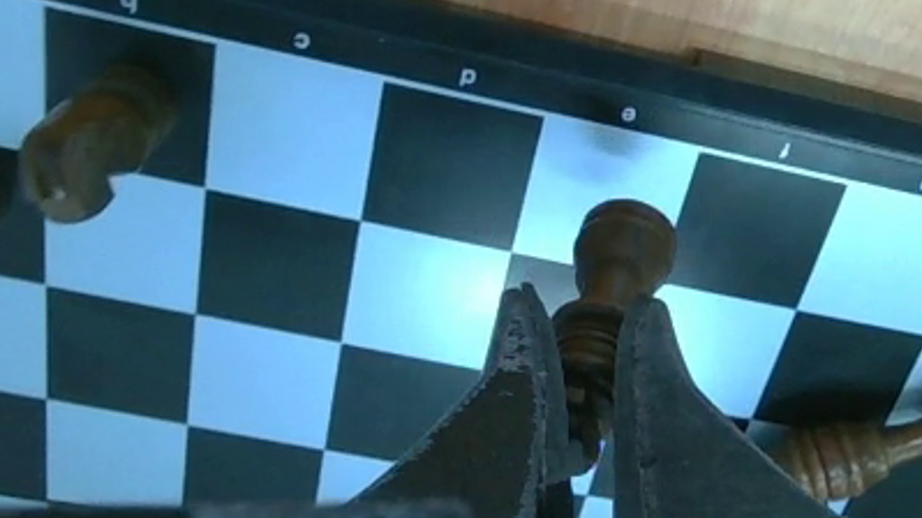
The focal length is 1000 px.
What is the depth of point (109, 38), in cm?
18.6
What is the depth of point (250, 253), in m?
0.208
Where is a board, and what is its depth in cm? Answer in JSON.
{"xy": [211, 345], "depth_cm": 21.9}
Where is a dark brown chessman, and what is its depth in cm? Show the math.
Position in the image: (95, 137)
Opposite edges: (60, 101), (128, 170)
Size in pixels = √((128 - 60)² + (170 - 101)²) = 97 px
Physical size ≈ 1.6 cm
Depth = focal length × physical size / size in pixels = 1000 × 1.6 / 97 = 16.5 cm
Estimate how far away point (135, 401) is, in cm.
22.6
